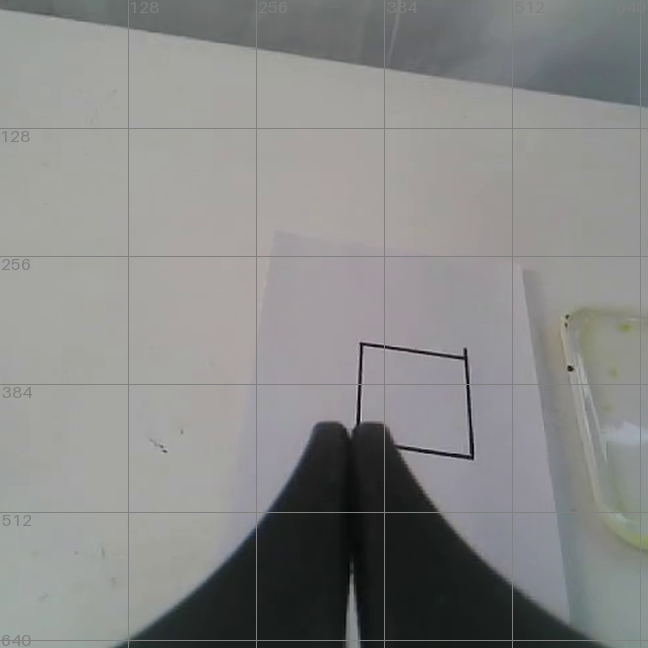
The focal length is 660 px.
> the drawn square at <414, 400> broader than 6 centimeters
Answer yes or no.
yes
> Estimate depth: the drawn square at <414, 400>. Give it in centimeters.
About 47.4 centimeters from the camera.
